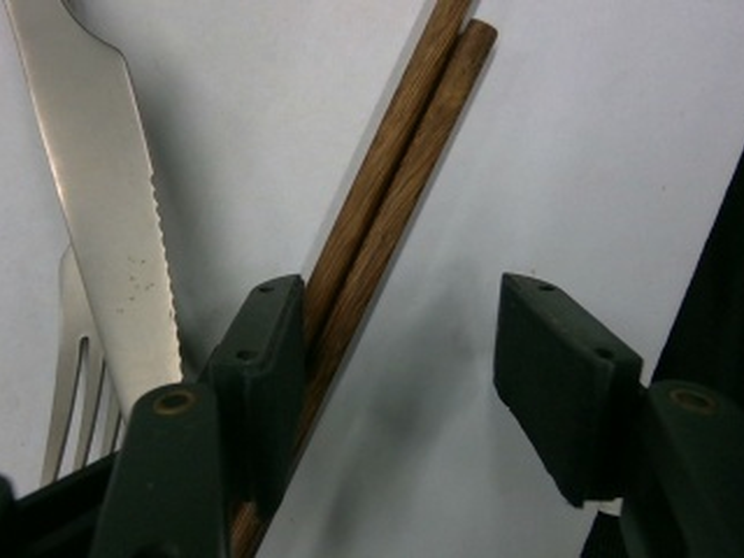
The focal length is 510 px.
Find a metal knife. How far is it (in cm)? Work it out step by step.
Location: (77, 77)
Opposite edges: (64, 209), (151, 185)
Span in pixels = sqrt((151 - 64)^2 + (209 - 185)^2) = 90 px
Real span: about 1.7 cm
Distance = focal length * real span / span in pixels = 510 * 1.7 / 90 = 9.6 cm
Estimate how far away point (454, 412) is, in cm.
11.4
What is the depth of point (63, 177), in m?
0.10
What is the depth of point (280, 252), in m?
0.11
